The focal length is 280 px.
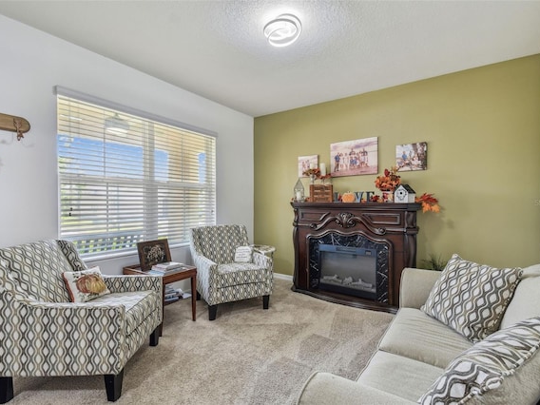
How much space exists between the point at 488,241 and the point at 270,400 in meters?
2.73

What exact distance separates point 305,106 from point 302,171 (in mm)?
953

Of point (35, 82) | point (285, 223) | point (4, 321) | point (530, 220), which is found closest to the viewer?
point (4, 321)

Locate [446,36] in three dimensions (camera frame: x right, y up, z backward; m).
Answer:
(1.49, 1.40, -2.38)

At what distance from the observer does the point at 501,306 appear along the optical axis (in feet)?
4.75

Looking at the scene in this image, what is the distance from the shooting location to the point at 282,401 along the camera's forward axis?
1.67 meters

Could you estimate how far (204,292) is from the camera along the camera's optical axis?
2.90m

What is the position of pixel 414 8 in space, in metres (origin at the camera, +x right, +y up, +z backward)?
(1.04, 1.40, -2.03)

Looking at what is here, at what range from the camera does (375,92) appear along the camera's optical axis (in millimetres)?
3539

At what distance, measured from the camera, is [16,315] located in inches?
62.6

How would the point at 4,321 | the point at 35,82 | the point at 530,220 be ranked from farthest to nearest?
the point at 530,220 > the point at 35,82 > the point at 4,321

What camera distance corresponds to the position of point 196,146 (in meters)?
3.76

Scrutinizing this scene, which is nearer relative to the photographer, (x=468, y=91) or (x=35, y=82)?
(x=35, y=82)

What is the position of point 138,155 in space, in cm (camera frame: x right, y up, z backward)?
(-147, 52, -307)

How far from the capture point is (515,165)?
2818 millimetres

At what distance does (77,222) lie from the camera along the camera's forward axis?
100 inches

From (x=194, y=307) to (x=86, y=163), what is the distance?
1744 millimetres

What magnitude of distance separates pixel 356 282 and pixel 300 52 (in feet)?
8.70

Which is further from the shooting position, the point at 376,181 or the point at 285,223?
the point at 285,223

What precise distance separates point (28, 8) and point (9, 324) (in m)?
2.21

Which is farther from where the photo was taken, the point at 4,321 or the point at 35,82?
the point at 35,82

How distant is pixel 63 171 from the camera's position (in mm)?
2448

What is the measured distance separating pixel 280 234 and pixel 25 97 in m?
3.32
